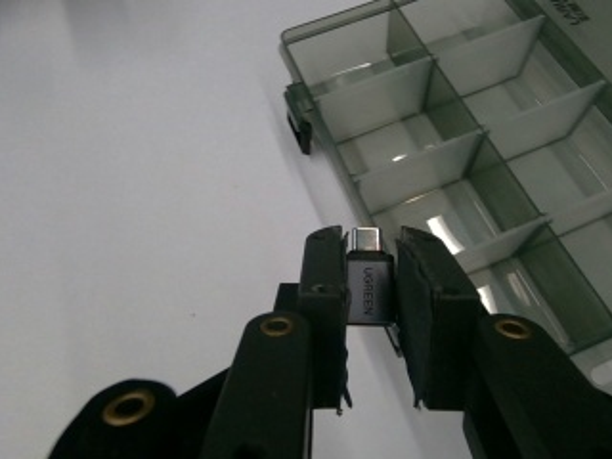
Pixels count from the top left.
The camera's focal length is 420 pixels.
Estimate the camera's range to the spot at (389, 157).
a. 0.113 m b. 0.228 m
b

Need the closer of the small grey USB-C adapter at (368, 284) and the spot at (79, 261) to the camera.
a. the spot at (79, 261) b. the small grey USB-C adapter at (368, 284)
b

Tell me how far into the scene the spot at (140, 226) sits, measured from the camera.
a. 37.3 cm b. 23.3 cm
b

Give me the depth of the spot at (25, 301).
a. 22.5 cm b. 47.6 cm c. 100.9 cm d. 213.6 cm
a

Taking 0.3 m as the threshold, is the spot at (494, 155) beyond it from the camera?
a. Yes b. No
b

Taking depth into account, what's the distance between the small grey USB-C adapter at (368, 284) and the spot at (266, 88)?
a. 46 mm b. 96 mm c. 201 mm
c

